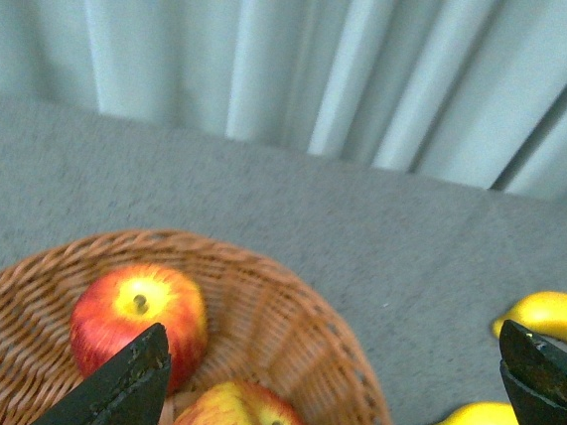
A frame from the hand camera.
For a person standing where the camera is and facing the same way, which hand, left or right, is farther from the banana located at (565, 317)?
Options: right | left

left

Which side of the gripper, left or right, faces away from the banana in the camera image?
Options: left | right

left

